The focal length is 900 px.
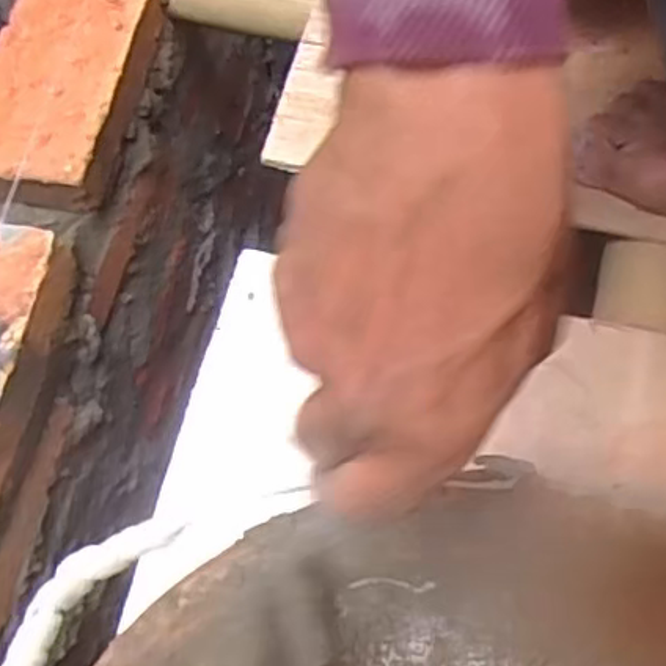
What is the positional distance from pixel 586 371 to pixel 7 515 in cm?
37.9

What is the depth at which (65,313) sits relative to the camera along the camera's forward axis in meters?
0.628

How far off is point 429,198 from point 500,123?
0.081ft

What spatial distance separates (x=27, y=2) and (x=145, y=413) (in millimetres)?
397

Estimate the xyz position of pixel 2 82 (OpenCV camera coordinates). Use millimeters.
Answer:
(-236, -180, 644)

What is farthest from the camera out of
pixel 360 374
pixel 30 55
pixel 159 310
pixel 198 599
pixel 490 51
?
pixel 159 310

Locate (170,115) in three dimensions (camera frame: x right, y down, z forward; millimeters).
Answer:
(-138, -186, 763)

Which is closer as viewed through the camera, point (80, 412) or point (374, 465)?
point (374, 465)

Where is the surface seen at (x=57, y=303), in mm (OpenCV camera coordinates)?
(-182, -20, 609)

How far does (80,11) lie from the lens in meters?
0.667

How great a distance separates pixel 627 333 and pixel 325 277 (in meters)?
0.332

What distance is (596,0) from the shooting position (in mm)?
563

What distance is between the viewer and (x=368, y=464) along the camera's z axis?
25.4 centimetres

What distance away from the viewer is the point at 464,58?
0.663 feet

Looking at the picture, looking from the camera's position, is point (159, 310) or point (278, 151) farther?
point (159, 310)

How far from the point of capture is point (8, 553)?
61.8 centimetres

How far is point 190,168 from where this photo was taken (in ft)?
2.802

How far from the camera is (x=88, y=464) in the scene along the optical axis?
731 mm

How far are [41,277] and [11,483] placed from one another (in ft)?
0.435

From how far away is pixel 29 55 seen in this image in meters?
0.653

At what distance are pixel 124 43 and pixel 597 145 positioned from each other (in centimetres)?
34.8

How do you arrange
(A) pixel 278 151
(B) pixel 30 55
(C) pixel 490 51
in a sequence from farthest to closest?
(B) pixel 30 55
(A) pixel 278 151
(C) pixel 490 51
